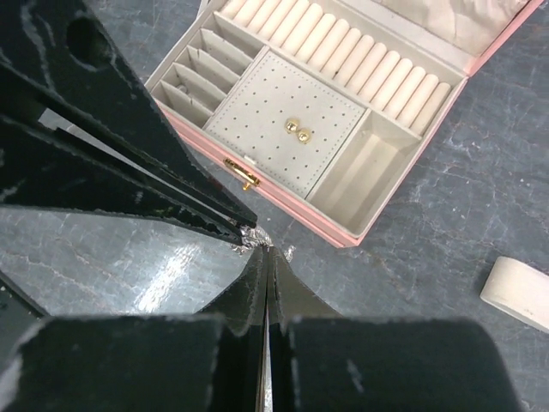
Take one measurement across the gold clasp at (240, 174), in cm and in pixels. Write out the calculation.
Real size ≈ 3.2 cm
Endpoints: (225, 159), (252, 186)
Size in the image = √((252 − 225)² + (186 − 159)²) = 38 px
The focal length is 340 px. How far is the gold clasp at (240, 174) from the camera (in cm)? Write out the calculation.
Distance = focal length × real size ÷ size in the image = 340 × 3.2 ÷ 38 = 28.6 cm
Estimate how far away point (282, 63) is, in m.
0.296
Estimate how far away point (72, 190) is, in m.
0.068
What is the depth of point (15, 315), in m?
0.348
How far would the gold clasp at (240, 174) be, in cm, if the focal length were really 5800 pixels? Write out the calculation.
Distance = focal length × real size ÷ size in the image = 5800 × 3.2 ÷ 38 = 488.4 cm
